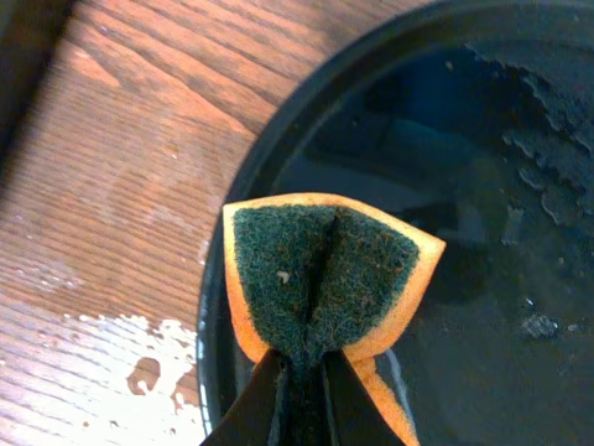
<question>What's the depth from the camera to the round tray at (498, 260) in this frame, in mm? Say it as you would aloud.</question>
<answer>Two hundred thirteen millimetres</answer>
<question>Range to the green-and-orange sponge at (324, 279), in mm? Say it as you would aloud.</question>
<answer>Ninety-seven millimetres</answer>
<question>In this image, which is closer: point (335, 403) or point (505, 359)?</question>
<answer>Point (335, 403)</answer>
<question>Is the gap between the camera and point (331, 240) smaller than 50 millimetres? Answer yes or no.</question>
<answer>No</answer>
